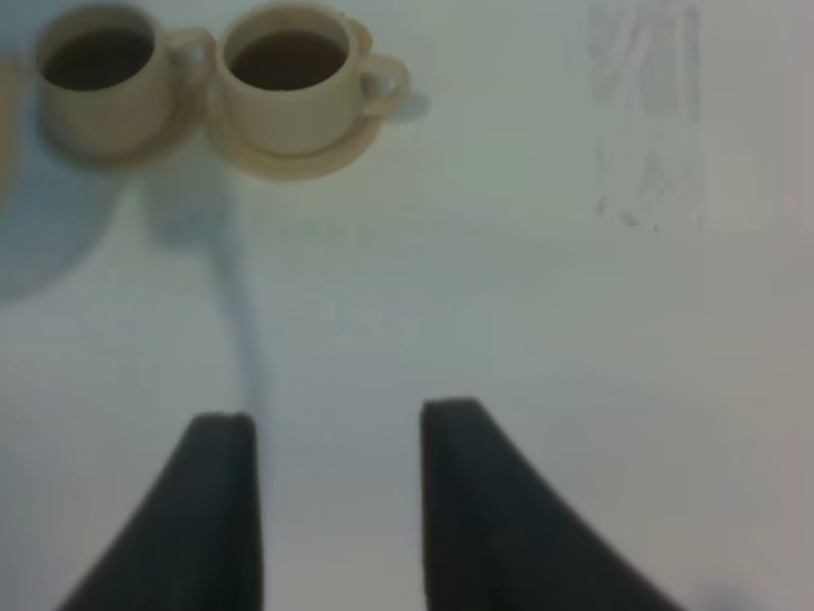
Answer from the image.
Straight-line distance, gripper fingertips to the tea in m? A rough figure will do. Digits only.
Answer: 0.31
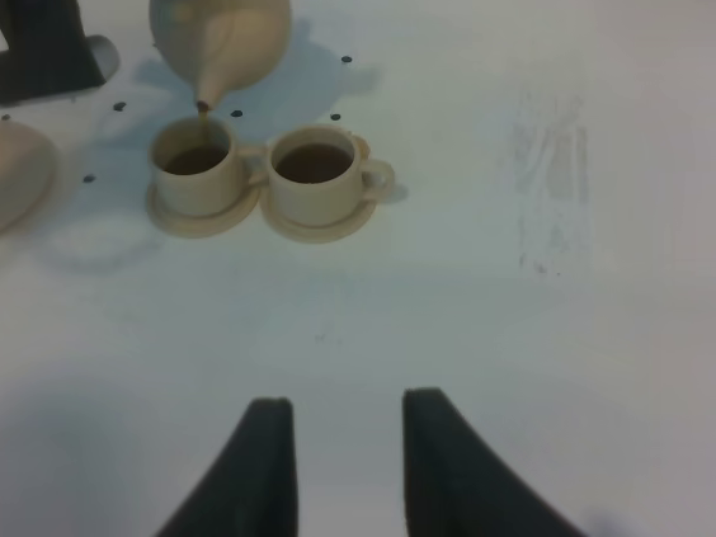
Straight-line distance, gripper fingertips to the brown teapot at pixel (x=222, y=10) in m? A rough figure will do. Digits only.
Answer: 0.31
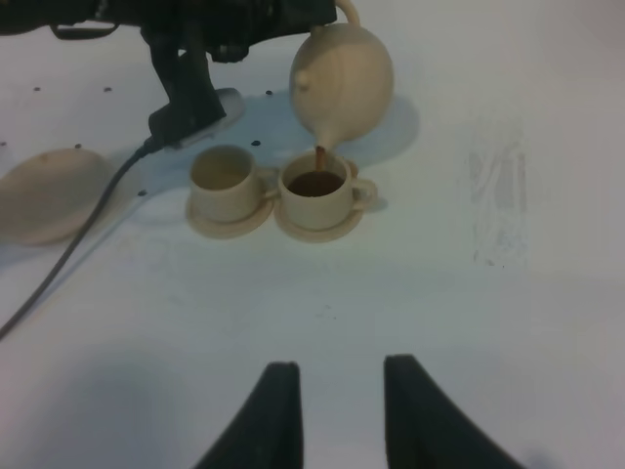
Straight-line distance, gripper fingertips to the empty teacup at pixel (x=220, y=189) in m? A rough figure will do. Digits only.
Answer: 0.33
